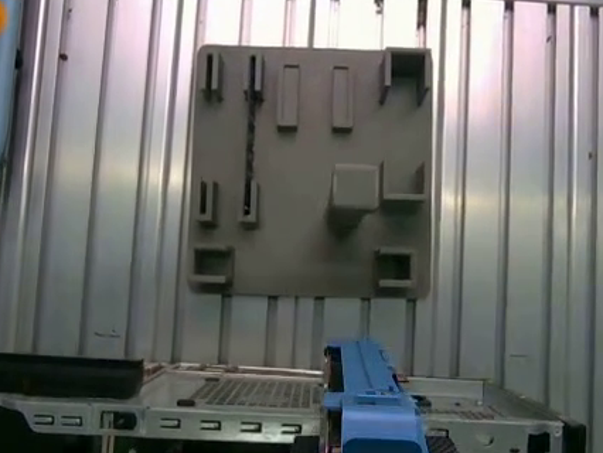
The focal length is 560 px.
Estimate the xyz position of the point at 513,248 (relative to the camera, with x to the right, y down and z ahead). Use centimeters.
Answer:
(18.7, 1.9, 48.5)

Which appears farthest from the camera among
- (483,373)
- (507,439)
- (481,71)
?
(481,71)

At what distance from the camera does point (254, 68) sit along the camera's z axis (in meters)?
0.481

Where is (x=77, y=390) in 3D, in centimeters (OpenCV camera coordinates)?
(-13.0, 9.5, 32.8)

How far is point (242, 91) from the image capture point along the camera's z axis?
479 mm

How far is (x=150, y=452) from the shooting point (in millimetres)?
423

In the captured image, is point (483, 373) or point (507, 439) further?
point (483, 373)

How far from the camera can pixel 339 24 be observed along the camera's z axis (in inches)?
20.20

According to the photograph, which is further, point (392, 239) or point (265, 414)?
point (392, 239)

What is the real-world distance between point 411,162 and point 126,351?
0.294 metres

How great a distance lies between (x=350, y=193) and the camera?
0.344 metres

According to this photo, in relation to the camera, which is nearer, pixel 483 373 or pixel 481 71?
pixel 483 373

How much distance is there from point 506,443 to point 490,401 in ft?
0.401

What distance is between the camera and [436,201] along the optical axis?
497 mm

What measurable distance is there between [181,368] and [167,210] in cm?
13.8

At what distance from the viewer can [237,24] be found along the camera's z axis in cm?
51.4

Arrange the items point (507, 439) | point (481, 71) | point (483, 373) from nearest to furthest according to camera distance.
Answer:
point (507, 439), point (483, 373), point (481, 71)

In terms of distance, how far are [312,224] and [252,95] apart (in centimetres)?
12.0

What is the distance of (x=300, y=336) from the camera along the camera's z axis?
18.80 inches

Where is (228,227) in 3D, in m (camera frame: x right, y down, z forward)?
(-0.062, 0.001, 0.484)

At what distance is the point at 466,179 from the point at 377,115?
3.82 inches

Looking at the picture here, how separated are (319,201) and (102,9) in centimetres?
26.3

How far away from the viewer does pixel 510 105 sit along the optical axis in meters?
0.502
